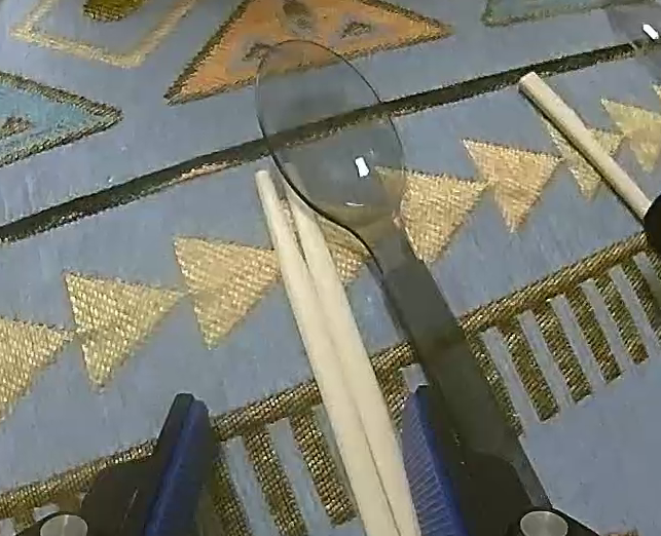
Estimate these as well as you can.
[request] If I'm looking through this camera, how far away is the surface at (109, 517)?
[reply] 8.2 cm
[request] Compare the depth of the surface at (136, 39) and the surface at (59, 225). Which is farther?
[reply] the surface at (136, 39)
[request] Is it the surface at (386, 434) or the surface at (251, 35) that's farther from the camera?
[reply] the surface at (251, 35)
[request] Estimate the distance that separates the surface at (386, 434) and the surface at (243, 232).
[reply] 5.7 cm
